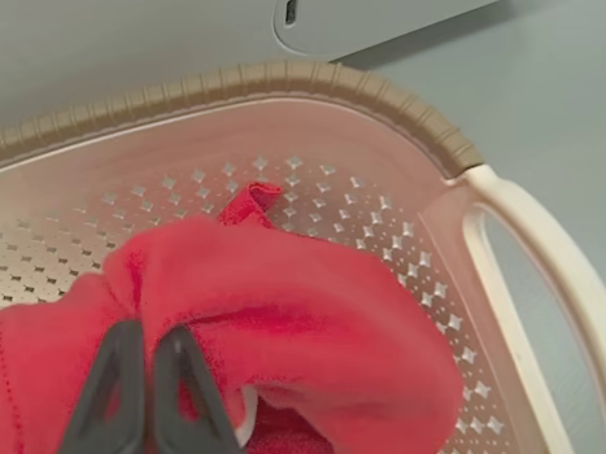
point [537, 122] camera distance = 38.1 centimeters
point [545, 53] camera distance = 39.3 centimeters
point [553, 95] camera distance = 38.8 centimeters
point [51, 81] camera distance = 22.4 centimeters
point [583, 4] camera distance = 40.7 centimeters
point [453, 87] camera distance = 37.2 centimeters
